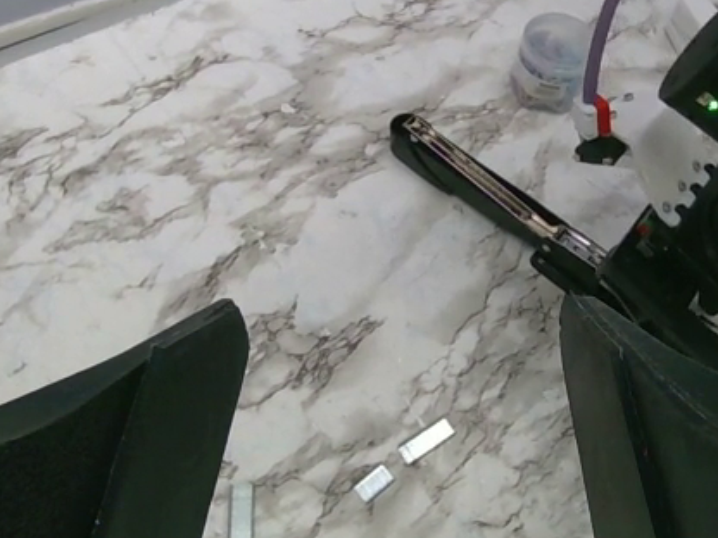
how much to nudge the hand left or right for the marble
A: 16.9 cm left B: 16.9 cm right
A
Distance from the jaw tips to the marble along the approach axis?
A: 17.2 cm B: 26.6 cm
B
